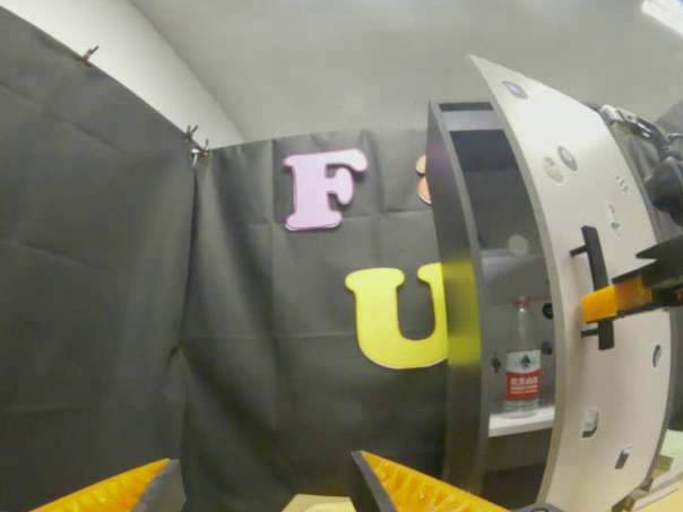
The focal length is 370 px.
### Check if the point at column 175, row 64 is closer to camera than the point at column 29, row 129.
no

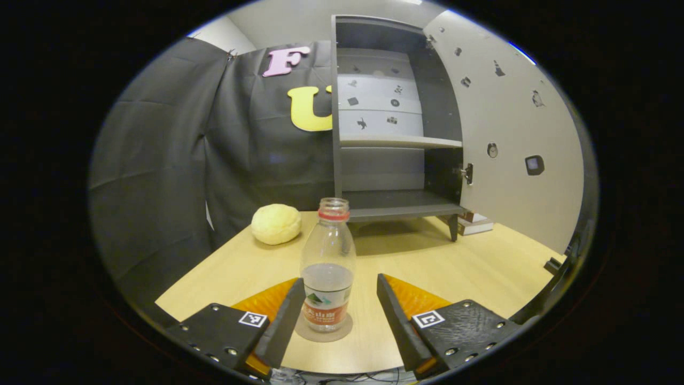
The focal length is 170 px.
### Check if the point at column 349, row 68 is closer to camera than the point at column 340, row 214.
no

